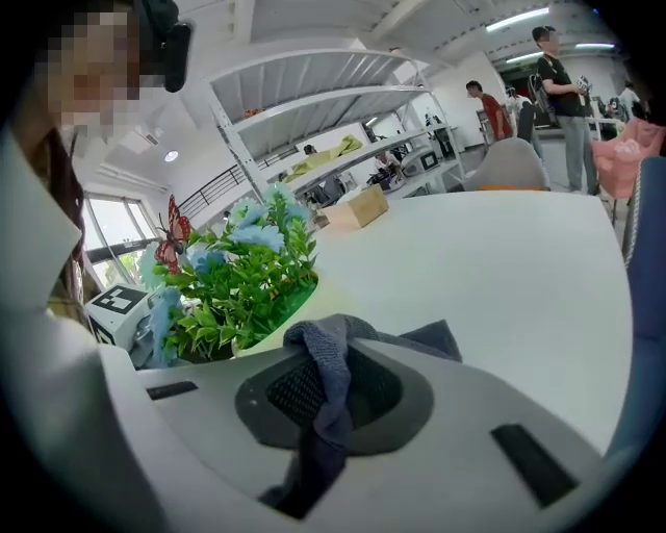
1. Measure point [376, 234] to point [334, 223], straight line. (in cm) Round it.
25 cm
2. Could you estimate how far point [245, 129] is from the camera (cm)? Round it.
60 cm
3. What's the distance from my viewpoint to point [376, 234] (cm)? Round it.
35 cm
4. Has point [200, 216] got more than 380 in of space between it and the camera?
no
